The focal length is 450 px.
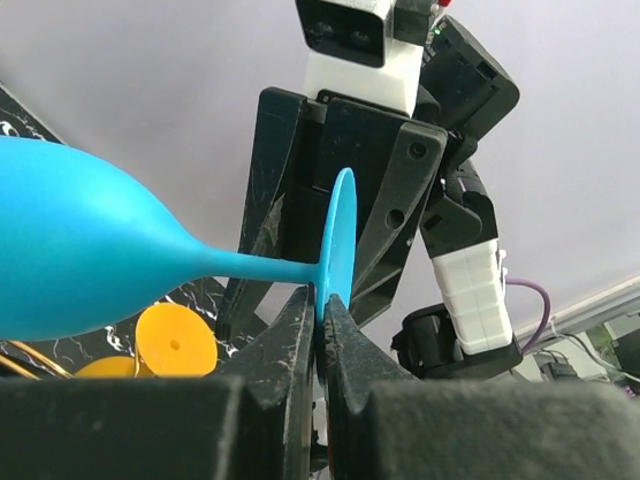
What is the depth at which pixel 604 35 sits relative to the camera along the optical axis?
1.962 ft

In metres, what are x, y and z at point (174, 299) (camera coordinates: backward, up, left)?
(-0.764, -0.102, 0.247)

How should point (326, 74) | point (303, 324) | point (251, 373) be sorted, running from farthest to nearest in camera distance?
point (326, 74) > point (303, 324) > point (251, 373)

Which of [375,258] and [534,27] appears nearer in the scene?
[375,258]

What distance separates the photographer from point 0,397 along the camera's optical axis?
3.3 centimetres

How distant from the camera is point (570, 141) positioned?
0.682 metres

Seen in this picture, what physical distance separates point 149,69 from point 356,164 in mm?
619

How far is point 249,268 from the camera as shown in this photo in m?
0.161

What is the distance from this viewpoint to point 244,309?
0.696ft

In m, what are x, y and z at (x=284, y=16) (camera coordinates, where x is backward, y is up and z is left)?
(-0.656, 0.326, 0.051)

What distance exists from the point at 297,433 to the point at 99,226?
0.112 metres

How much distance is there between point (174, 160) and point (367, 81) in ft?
2.091

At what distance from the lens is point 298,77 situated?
0.696m

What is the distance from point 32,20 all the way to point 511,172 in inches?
31.52

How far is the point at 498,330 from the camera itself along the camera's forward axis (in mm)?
461

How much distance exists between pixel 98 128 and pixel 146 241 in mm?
734

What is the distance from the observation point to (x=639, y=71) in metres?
0.619

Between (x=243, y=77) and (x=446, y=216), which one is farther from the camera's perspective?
(x=243, y=77)

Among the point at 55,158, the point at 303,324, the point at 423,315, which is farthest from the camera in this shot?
the point at 423,315

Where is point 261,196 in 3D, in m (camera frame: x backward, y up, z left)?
(-0.222, 0.021, 0.029)

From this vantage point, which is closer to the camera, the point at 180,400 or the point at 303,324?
the point at 180,400

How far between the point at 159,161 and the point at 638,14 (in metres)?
0.753

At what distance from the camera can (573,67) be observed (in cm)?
62.4
